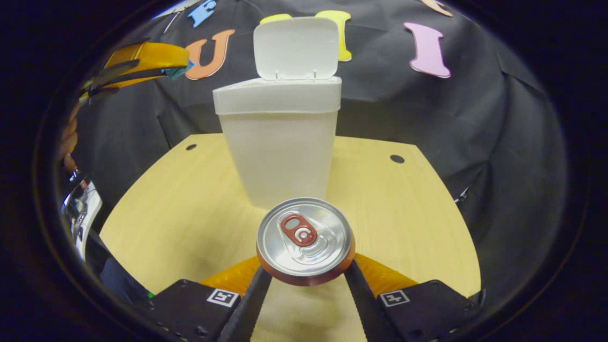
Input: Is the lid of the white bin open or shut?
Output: Open
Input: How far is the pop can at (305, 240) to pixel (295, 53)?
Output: approximately 39.3 centimeters
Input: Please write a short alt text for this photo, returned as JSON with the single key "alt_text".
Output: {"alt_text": "Fisheye view of a gripper holding a drink can near a white bin on a wooden table"}
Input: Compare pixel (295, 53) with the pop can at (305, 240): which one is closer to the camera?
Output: the pop can at (305, 240)
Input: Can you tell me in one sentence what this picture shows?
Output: A gripper holds a drink can with a red pull tab in front of a white bin on a light wooden table, with colourful letters on a dark backdrop behind.
